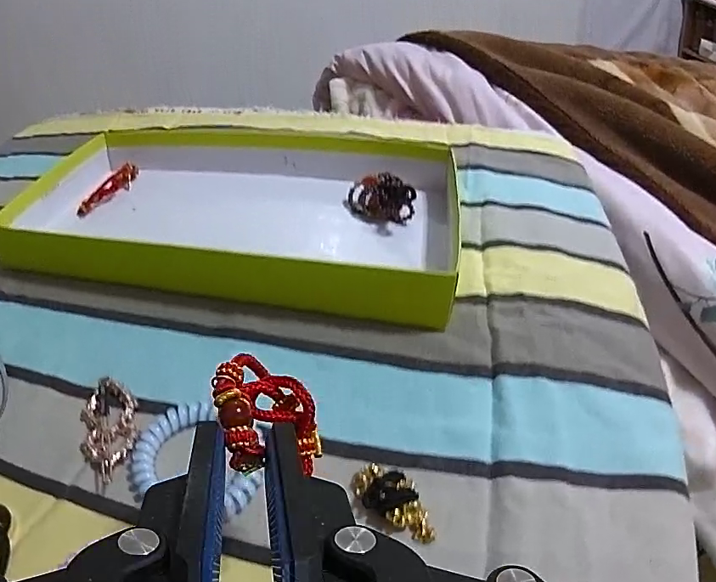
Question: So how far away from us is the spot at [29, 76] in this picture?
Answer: 1053 millimetres

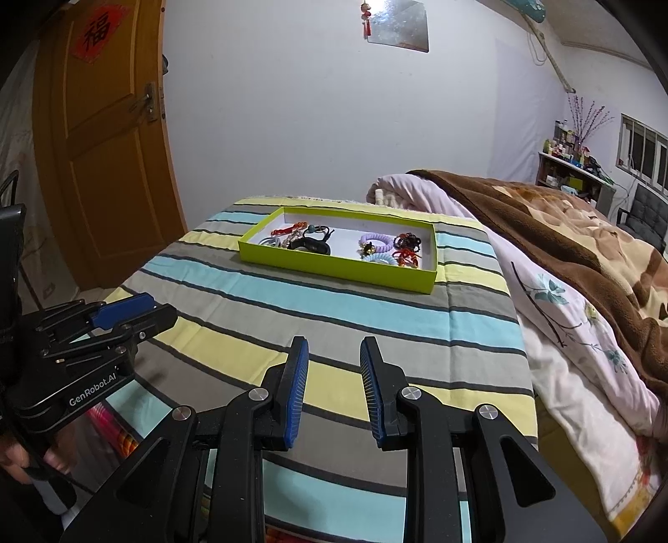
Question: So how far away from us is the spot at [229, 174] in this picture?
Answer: 1237 millimetres

